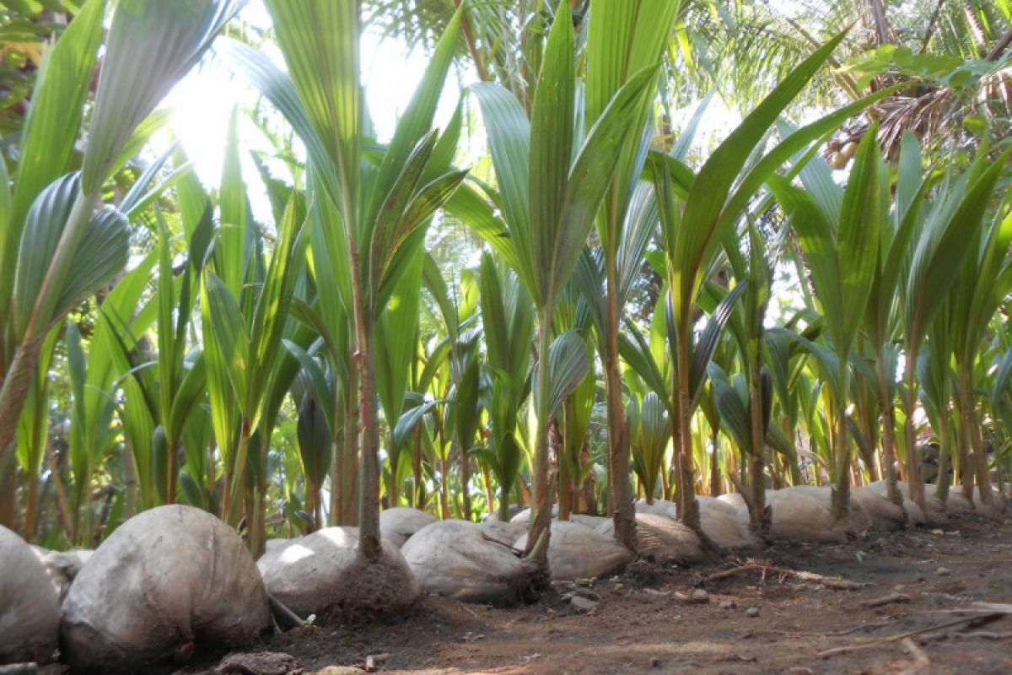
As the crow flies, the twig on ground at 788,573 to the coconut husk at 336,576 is 77 cm.
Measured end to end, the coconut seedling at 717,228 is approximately 86 cm.
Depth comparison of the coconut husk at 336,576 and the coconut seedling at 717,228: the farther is the coconut seedling.
